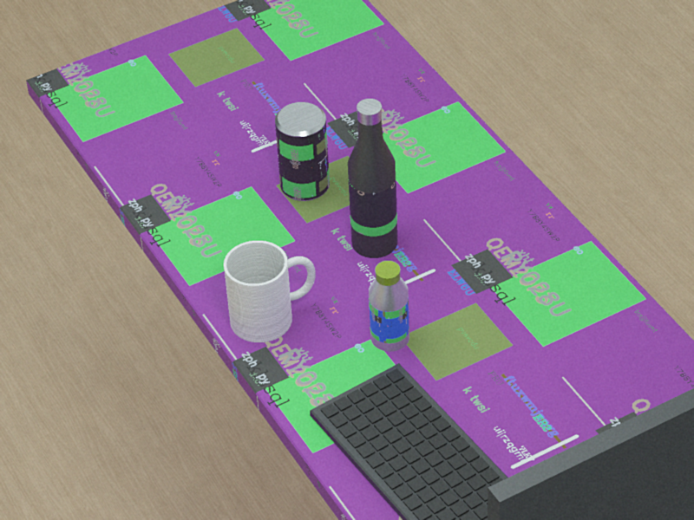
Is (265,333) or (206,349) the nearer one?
(265,333)

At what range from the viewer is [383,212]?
2677 mm

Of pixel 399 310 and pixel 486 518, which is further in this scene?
pixel 399 310

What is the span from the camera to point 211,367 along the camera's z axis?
141.18 inches

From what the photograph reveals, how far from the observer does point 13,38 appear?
4.23 metres

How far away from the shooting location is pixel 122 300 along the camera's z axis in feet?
12.16

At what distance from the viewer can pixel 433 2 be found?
4.26 metres

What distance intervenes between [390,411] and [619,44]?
179.4cm

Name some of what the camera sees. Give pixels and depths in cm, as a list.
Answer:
- can [302, 151]: 274.3 cm
- mug [262, 289]: 257.0 cm

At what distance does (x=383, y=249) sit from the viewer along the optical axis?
272.2 cm

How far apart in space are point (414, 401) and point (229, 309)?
0.876 ft

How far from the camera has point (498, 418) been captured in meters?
2.53

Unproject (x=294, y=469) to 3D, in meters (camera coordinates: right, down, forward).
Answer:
(-0.084, 0.337, 3.423)

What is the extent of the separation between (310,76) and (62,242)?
0.97 metres

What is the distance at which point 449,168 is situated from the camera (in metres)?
2.85

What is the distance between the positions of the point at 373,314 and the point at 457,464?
8.99 inches

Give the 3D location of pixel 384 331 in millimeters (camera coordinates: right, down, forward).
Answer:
(46, 87, 2590)

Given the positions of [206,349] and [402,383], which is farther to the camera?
[206,349]
